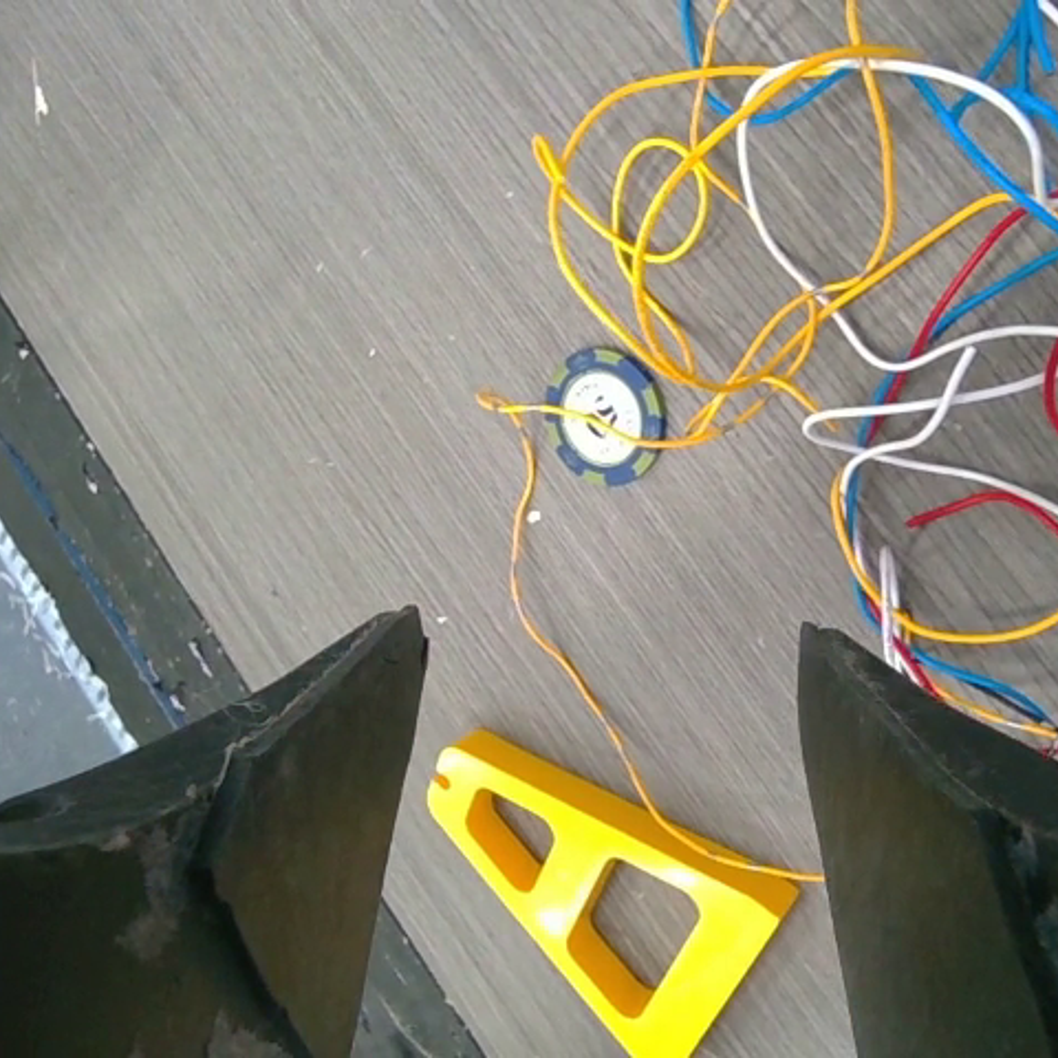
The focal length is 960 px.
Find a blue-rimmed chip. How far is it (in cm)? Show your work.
Pixel: (602, 384)
Edges: (597, 349), (615, 486)
Apparent span = √((615 − 597)² + (486 − 349)²) = 138 px
True span ≈ 4.0 cm
Depth = focal length × true span / apparent span = 960 × 4.0 / 138 = 27.8 cm
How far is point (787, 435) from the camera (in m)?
0.249
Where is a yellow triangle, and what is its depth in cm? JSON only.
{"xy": [655, 1019], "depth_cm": 31.3}
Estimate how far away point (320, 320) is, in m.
0.330
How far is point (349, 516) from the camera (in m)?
0.350
